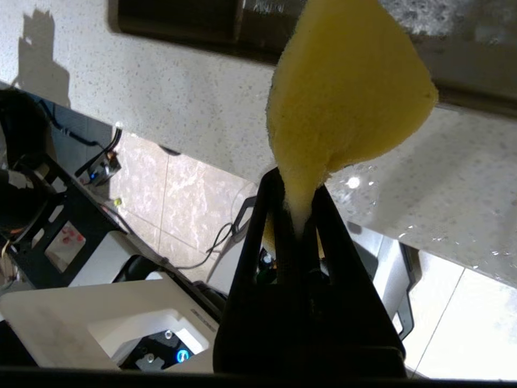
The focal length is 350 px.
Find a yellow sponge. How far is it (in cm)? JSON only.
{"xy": [346, 92], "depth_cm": 10.1}
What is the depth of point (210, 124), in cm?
33.0
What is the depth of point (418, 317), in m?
1.119
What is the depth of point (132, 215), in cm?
182.2
